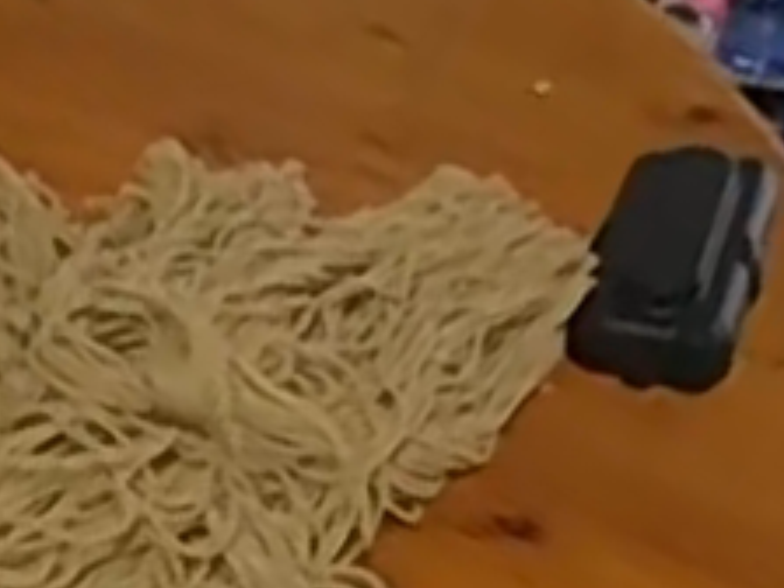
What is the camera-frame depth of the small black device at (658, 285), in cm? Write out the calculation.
Edge pixels: (710, 146), (640, 388)
Real size across the line of sight ≈ 8.2 cm
Size in pixels = √((710 − 640)² + (388 − 146)²) = 252 px
Focal length ≈ 2020 px
Distance from the camera = focal length × real size / size in pixels = 2020 × 8.2 / 252 = 65.7 cm
